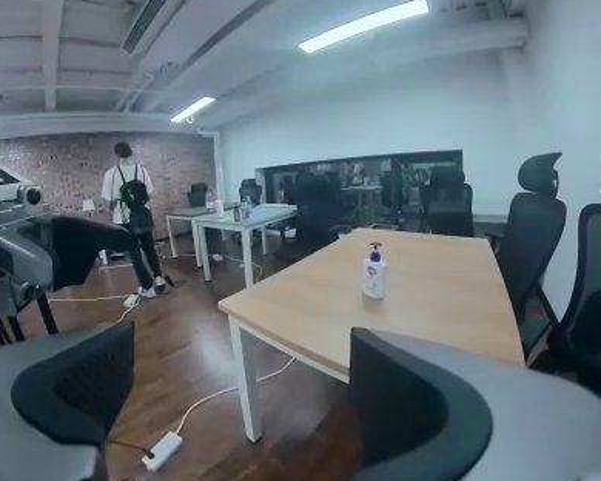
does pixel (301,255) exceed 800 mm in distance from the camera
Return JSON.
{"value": true}

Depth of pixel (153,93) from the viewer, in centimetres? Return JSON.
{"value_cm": 221.7}

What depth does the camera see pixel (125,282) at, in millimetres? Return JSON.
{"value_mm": 2042}

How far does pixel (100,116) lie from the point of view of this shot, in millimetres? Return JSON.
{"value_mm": 2185}

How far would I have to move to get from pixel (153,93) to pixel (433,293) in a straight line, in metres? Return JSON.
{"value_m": 3.363}

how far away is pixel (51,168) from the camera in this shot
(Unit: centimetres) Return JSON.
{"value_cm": 191.1}

